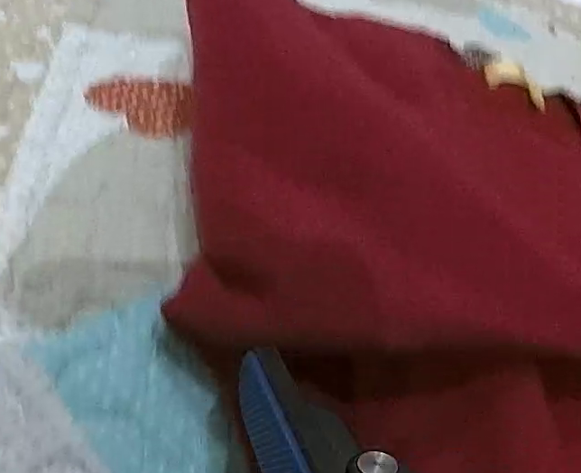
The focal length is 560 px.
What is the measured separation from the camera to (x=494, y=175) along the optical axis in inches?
9.30

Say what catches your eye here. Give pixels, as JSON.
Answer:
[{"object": "dark red sweater", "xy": [464, 213]}]

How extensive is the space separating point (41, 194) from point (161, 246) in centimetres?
4.3

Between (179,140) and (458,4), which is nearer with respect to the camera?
(179,140)

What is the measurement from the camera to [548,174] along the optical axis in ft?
0.853

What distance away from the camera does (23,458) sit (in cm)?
11.4

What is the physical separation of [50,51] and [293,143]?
0.126 meters

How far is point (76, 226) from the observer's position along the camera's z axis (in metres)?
0.164

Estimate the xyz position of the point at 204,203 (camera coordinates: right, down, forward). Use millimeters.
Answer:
(-25, -10, 161)

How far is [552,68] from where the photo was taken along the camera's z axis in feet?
1.262

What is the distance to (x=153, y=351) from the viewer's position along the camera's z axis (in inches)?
5.78

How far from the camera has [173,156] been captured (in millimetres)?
199

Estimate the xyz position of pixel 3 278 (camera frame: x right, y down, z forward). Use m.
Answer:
(-0.081, 0.012, 0.143)

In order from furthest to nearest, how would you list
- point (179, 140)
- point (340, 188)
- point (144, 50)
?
point (144, 50), point (179, 140), point (340, 188)

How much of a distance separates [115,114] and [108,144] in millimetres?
19

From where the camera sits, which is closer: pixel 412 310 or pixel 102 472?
pixel 102 472

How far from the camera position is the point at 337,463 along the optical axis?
8.5 centimetres

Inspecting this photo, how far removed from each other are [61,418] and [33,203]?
7.4 cm
